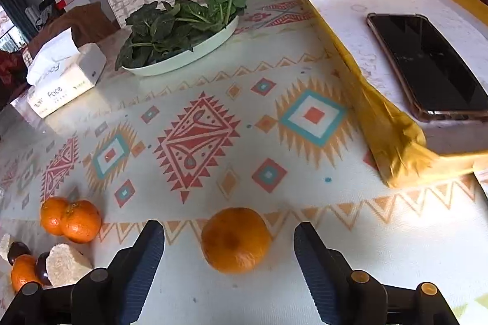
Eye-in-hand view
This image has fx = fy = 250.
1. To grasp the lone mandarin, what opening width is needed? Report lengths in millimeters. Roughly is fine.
Maybe 31 mm.
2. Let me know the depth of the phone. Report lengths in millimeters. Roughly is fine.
Estimated at 139 mm.
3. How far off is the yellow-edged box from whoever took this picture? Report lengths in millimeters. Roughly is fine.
Approximately 99 mm.
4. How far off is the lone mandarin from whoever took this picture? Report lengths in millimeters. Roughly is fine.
Approximately 105 mm.
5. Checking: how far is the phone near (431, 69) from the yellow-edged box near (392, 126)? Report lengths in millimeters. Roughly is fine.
Close to 106 mm.
